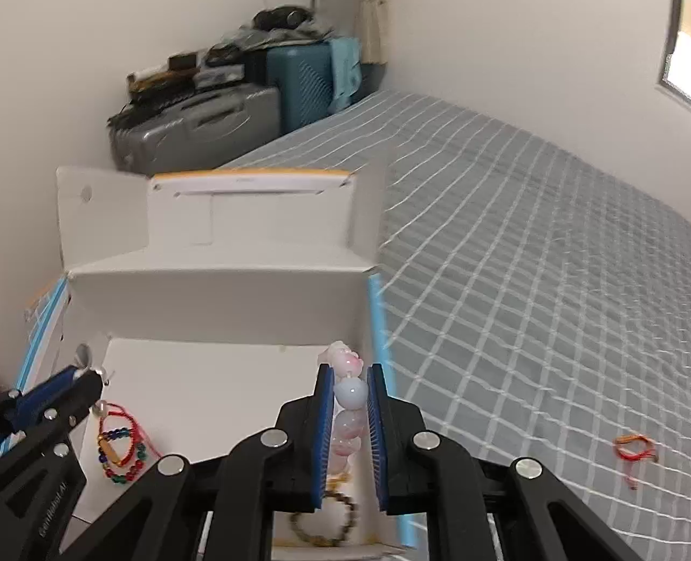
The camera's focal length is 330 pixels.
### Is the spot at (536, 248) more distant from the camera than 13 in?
Yes

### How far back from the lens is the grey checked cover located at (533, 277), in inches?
19.8 in

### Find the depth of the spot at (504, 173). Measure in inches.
30.8 in

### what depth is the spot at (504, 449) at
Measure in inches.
11.3 in

